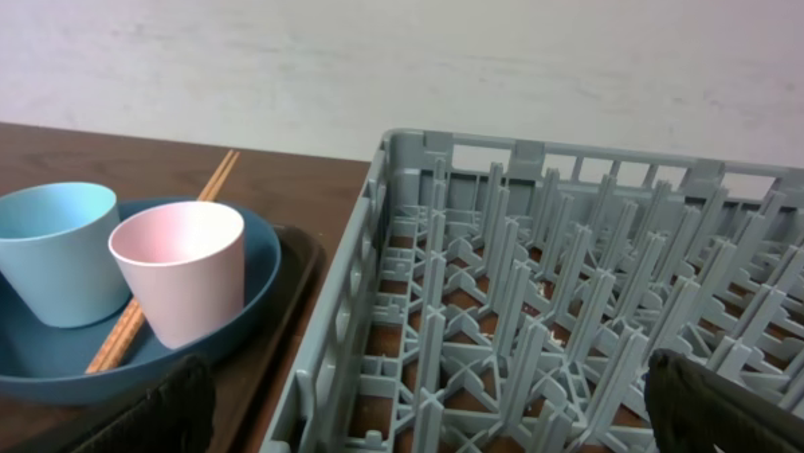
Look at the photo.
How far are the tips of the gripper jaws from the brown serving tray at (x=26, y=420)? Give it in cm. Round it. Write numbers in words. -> twenty-nine centimetres
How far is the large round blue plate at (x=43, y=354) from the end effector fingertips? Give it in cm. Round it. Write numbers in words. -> thirty-two centimetres
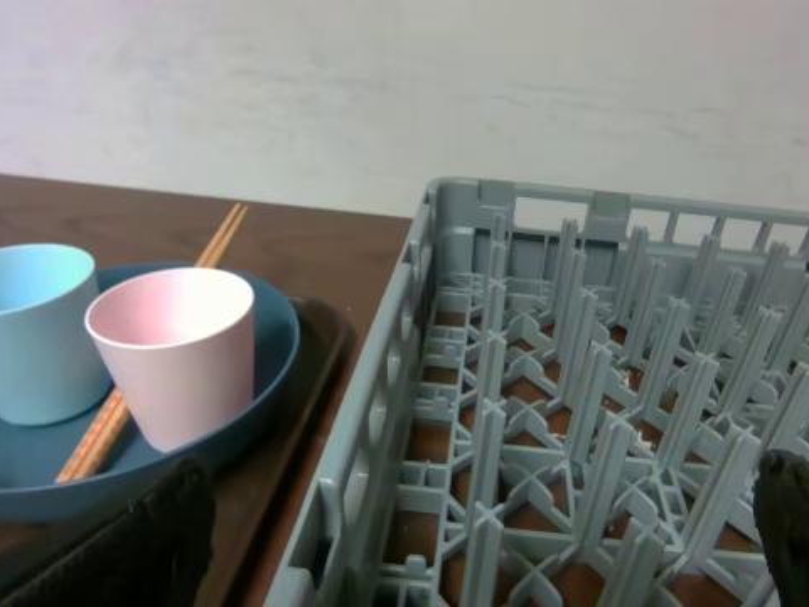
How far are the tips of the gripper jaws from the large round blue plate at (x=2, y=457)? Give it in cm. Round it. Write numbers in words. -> thirty-two centimetres
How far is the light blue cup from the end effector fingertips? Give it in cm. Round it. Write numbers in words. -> thirty-three centimetres
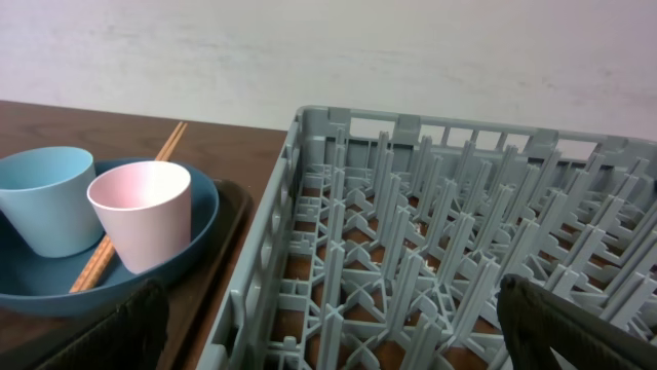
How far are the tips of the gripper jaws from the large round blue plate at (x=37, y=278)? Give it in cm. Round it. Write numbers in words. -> thirty-two centimetres
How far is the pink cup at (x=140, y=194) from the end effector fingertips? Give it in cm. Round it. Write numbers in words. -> twenty-seven centimetres
